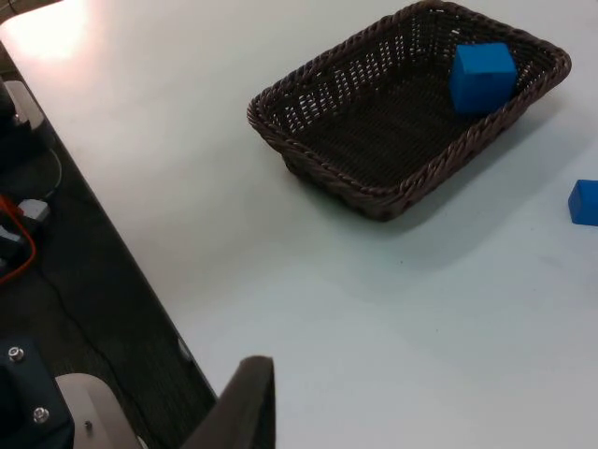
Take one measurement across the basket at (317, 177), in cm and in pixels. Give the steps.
Real span ≈ 27.4 cm
Edges: (300, 177), (499, 22)
Span in pixels = √((499 - 300)² + (177 - 22)²) = 252 px
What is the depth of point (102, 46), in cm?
76.2
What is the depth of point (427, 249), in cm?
50.2
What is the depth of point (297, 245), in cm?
51.3
